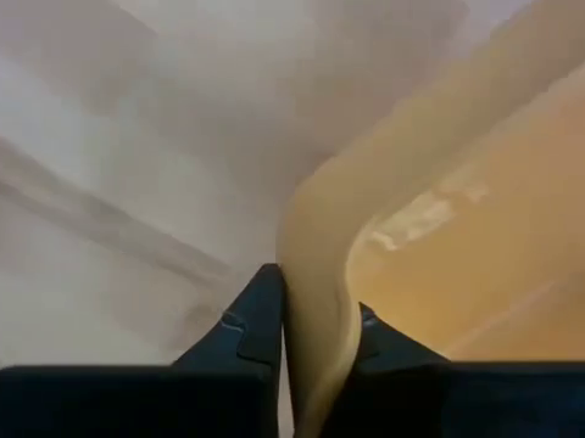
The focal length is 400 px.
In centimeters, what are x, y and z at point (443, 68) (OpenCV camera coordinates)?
(7.3, -7.4, 20.0)

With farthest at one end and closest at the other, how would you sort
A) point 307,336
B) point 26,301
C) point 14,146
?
point 26,301, point 14,146, point 307,336

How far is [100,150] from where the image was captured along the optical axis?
0.172 m

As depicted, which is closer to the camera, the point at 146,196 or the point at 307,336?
the point at 307,336

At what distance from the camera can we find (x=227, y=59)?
17.4 centimetres

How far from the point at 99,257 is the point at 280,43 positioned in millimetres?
133

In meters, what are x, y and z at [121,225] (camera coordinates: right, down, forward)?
(-0.083, 0.003, 0.184)

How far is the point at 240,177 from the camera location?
0.192m

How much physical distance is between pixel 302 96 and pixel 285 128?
0.054 ft

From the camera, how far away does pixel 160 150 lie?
0.586ft

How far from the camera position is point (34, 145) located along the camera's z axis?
6.48 inches

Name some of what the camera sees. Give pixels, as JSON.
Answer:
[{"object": "orange tray", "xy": [451, 231]}]

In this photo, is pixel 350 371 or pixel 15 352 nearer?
pixel 350 371

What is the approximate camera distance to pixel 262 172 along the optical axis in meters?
0.193

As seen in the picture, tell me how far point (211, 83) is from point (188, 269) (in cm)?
9.2

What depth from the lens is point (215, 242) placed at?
198 millimetres

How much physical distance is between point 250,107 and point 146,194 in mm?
64

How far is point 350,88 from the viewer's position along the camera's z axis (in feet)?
0.629
